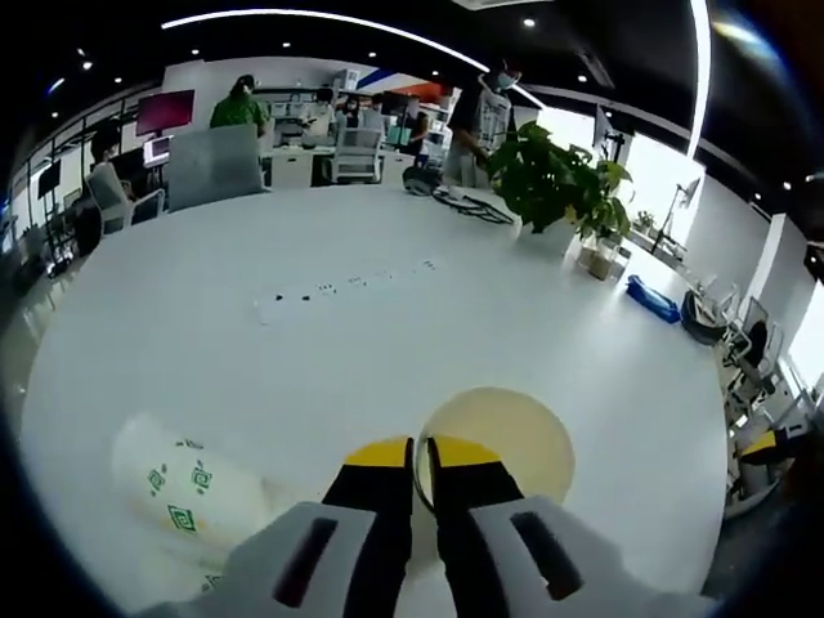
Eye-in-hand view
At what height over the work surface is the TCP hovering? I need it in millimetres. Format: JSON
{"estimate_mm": 73}

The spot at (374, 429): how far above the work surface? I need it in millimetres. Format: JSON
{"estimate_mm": 0}

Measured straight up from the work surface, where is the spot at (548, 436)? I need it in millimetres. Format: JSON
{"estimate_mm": 89}

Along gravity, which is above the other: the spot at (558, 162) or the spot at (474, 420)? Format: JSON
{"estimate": "spot at (558, 162)"}

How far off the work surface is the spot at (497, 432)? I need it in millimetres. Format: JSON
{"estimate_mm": 81}

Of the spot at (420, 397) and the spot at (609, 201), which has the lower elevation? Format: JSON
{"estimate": "spot at (420, 397)"}

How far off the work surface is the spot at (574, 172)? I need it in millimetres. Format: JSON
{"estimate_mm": 212}

